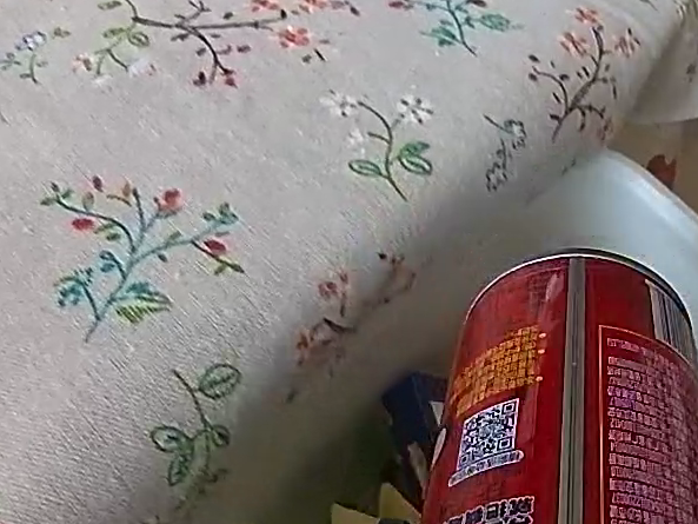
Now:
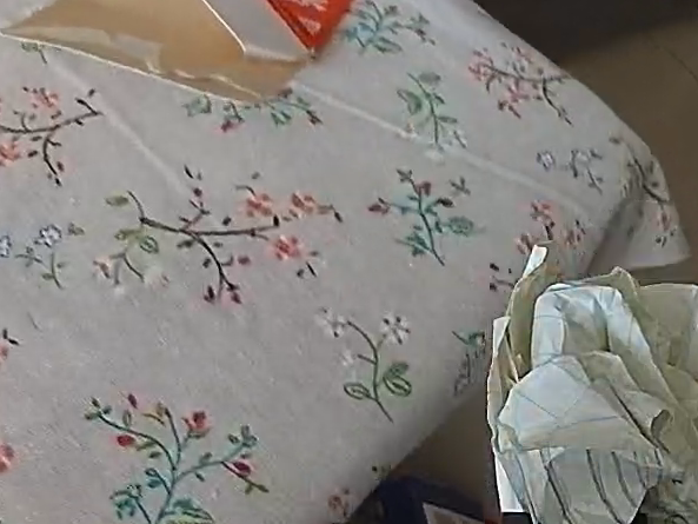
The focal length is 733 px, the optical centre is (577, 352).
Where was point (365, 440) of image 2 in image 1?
[371, 219]
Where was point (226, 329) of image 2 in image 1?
[216, 110]
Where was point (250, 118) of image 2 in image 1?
out of view
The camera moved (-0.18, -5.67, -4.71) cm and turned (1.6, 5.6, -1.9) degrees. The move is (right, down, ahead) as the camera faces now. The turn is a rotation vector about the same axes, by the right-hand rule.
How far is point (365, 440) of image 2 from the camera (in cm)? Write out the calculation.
Same point in image 1: (371, 219)
Lens distortion: too large to triangulate
Depth ≈ 21.6 cm
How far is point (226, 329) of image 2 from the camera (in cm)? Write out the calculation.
Same point in image 1: (216, 110)
Lens distortion: too large to triangulate
Depth ≈ 21.1 cm
